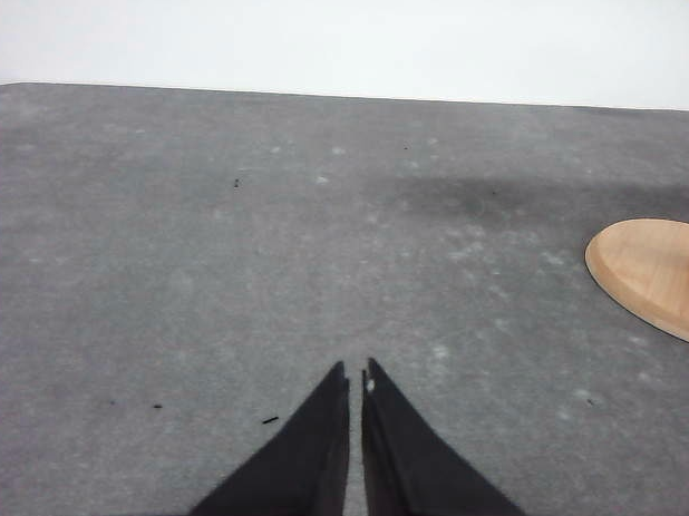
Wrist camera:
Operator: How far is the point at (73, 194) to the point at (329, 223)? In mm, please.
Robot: 214 millimeters.
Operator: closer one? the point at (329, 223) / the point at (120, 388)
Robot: The point at (120, 388).
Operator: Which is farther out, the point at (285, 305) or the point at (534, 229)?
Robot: The point at (534, 229).
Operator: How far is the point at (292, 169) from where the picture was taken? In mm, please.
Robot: 493 millimeters.
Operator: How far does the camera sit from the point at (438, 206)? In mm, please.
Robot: 444 millimeters.
